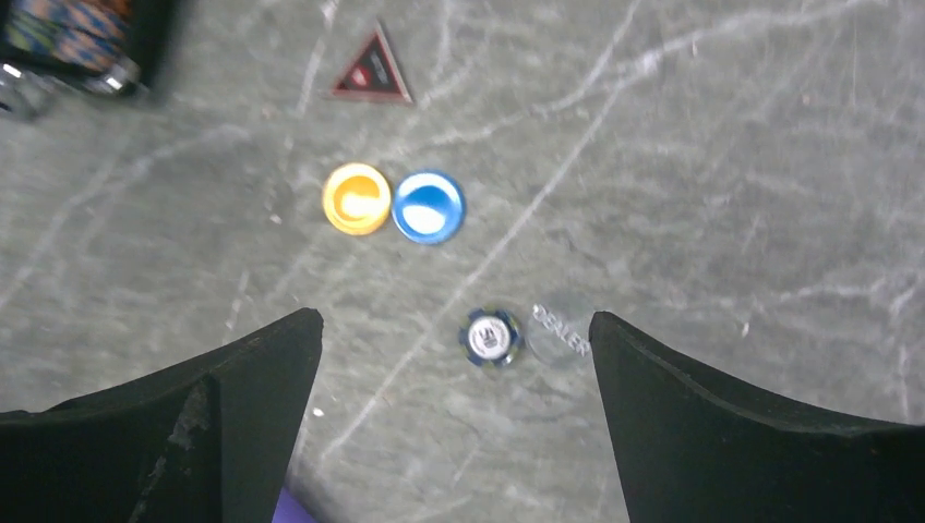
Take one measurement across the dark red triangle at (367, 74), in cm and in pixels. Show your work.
Actual size ≈ 5.2 cm
Edges: (332, 89), (396, 63)
Size in the image = √((396 - 332)² + (89 - 63)²) = 69 px
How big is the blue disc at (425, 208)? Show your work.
Actual size ≈ 5.0 cm
Edges: (396, 223), (461, 191)
Size in the image = √((461 - 396)² + (223 - 191)²) = 72 px
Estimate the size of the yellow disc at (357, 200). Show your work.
Actual size ≈ 5.0 cm
Edges: (357, 163), (357, 234)
Size in the image = 234 - 163 = 71 px
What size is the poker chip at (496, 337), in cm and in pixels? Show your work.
Actual size ≈ 4.3 cm
Edges: (460, 335), (523, 339)
Size in the image = √((523 - 460)² + (339 - 335)²) = 63 px
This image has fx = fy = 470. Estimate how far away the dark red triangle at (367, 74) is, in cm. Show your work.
Distance from the camera = focal length × actual size / size in the image = 470 × 5.2 / 69 = 35.4 cm
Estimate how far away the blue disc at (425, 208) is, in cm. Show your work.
Distance from the camera = focal length × actual size / size in the image = 470 × 5.0 / 72 = 32.6 cm
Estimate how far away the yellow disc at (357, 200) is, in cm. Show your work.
Distance from the camera = focal length × actual size / size in the image = 470 × 5.0 / 71 = 33.1 cm
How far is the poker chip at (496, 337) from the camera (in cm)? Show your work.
Distance from the camera = focal length × actual size / size in the image = 470 × 4.3 / 63 = 32.1 cm
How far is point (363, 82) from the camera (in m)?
0.342
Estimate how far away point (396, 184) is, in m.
0.336
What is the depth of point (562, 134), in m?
0.323
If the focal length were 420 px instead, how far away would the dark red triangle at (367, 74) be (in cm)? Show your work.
Distance from the camera = focal length × actual size / size in the image = 420 × 5.2 / 69 = 31.7 cm
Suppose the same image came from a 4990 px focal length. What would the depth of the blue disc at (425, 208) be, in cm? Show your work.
Distance from the camera = focal length × actual size / size in the image = 4990 × 5.0 / 72 = 346.5 cm
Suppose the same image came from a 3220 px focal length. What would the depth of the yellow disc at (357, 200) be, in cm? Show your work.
Distance from the camera = focal length × actual size / size in the image = 3220 × 5.0 / 71 = 226.8 cm
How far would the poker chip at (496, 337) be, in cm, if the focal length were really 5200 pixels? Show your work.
Distance from the camera = focal length × actual size / size in the image = 5200 × 4.3 / 63 = 354.9 cm
